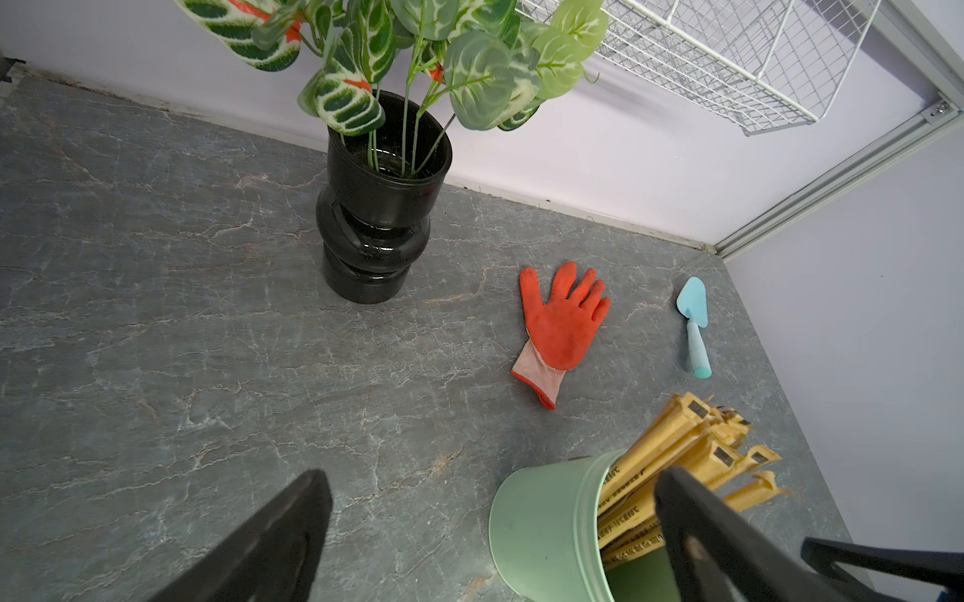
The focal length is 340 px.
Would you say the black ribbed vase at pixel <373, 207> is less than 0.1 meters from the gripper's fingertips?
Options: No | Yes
No
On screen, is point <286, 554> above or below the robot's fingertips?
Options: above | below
below
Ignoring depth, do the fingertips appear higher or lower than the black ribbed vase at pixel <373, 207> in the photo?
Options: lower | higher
lower
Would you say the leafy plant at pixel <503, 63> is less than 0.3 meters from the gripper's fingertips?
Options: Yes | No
Yes
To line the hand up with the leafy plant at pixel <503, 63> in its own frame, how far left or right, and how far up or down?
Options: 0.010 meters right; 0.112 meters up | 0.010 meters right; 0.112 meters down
0.010 meters right; 0.112 meters up
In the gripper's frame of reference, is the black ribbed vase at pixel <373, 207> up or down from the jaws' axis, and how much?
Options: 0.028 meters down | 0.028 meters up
0.028 meters up
